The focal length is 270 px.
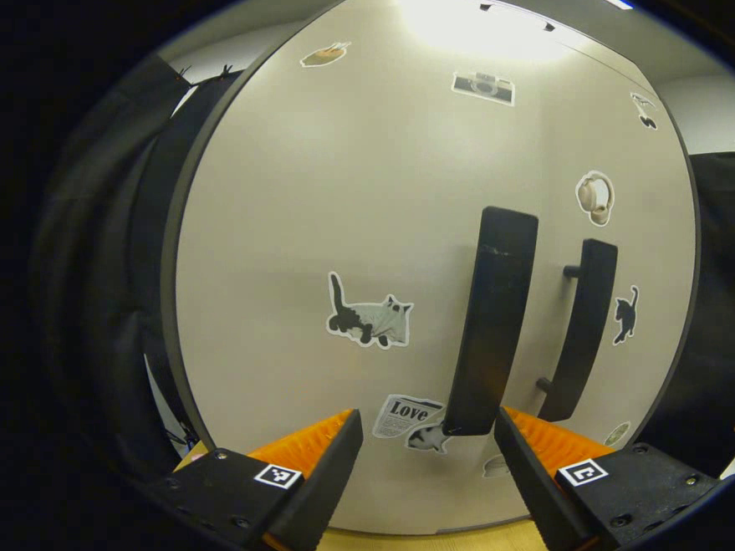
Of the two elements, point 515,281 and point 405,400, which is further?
point 405,400

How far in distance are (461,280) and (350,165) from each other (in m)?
0.10

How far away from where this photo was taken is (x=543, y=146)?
13.5 cm

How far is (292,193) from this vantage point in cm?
14.4

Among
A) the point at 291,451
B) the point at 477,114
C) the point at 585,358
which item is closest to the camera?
the point at 291,451

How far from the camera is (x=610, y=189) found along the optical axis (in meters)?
0.14

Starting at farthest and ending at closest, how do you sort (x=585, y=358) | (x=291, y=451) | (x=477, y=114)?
1. (x=477, y=114)
2. (x=585, y=358)
3. (x=291, y=451)

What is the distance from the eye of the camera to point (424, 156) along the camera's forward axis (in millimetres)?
139

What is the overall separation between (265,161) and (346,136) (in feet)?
0.17

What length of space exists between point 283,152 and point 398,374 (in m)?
0.17

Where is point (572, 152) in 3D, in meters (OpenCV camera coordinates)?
(0.143, -0.108, 0.134)

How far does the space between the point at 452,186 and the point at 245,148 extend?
5.31 inches

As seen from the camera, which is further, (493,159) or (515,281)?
(493,159)

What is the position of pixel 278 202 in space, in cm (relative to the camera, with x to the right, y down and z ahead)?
(-5.3, -4.7, 14.5)

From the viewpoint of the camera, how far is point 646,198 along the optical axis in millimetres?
132

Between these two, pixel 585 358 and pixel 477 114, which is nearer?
pixel 585 358

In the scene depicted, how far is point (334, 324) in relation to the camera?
0.15m

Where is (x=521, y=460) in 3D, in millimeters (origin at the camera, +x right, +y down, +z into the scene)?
(59, 90, 72)

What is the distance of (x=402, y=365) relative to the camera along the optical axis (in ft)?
0.50

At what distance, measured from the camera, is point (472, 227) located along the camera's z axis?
0.14 m

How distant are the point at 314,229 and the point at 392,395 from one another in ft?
0.40

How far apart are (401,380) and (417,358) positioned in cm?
2.0

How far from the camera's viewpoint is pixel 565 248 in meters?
0.14
